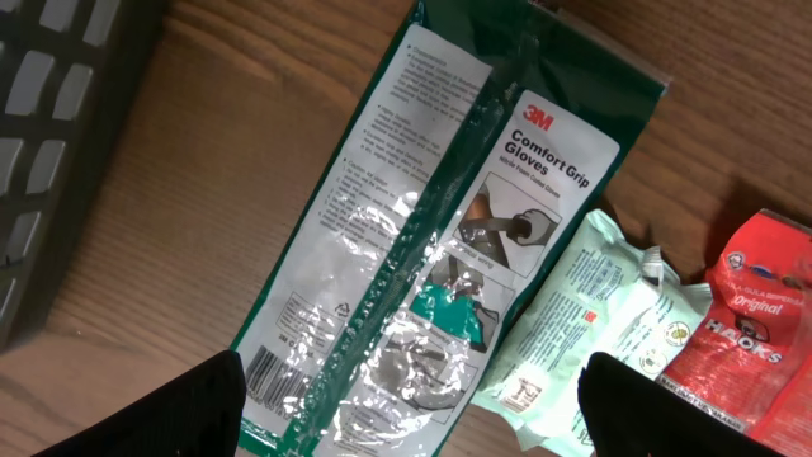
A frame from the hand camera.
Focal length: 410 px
Prompt: Horizontal and vertical move so the jaws point at the green glove package seen at (500, 118)?
[1] 0.047 metres left / 0.030 metres down
[2] 0.047 metres right / 0.030 metres down
[3] 0.047 metres left / 0.030 metres up
[4] 0.047 metres right / 0.030 metres up
Response: 4

Prompt: Report the depth value at the green glove package seen at (500, 118).
[1] 0.126 metres
[2] 0.211 metres
Response: 2

